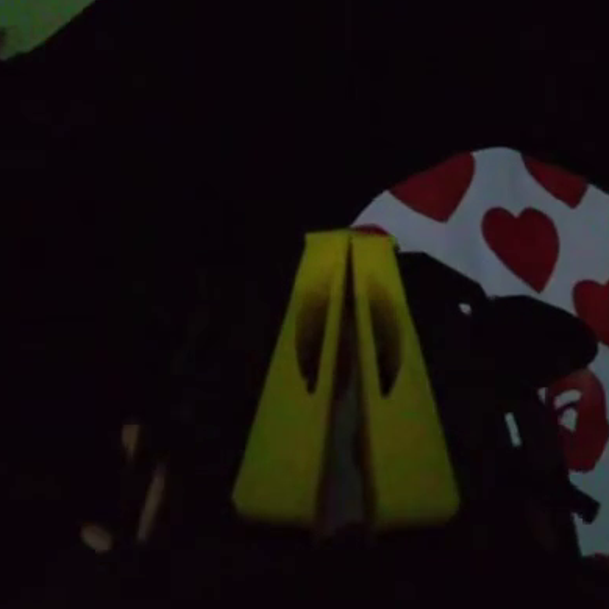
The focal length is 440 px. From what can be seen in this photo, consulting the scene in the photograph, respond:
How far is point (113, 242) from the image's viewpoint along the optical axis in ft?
0.975

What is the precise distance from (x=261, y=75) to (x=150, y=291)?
187 mm

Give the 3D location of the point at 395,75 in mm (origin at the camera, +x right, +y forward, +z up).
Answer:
(70, 311, 179)

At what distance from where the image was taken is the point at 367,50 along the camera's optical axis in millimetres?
318

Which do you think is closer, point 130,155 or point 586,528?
point 586,528

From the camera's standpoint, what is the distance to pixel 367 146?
30.1 centimetres

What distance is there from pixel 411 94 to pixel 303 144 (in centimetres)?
9.4

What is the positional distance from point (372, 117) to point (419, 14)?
125 mm

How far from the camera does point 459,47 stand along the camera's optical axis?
31.3 cm

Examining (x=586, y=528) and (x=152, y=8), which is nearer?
(x=586, y=528)

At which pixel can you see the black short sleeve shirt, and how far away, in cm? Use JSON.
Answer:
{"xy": [64, 158], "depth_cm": 31.4}

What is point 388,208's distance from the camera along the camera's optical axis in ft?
0.948

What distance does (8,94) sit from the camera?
1.091 ft

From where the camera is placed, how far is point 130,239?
0.297 metres

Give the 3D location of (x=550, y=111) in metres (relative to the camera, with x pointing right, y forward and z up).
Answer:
(0.196, 0.295, 0.153)

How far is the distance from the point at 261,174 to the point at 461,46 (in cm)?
20.4

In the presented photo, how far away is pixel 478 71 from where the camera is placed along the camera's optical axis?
30.7 cm
